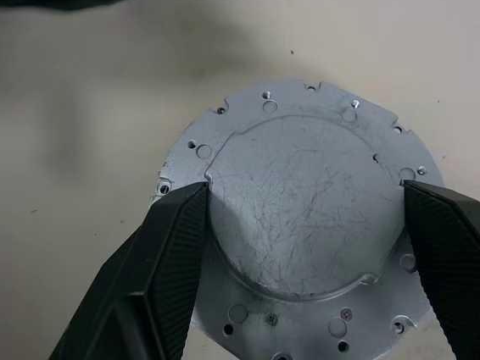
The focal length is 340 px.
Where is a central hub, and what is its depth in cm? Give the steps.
Pixel: (306, 207)
Endpoints: (211, 217), (402, 195)
Apparent size = √((402 - 211)² + (217 - 195)²) = 192 px
Actual size ≈ 5.5 cm
Distance from the camera = focal length × actual size / apparent size = 340 × 5.5 / 192 = 9.7 cm
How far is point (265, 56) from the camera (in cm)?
15.7
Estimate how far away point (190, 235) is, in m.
0.08
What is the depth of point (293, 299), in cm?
8.6
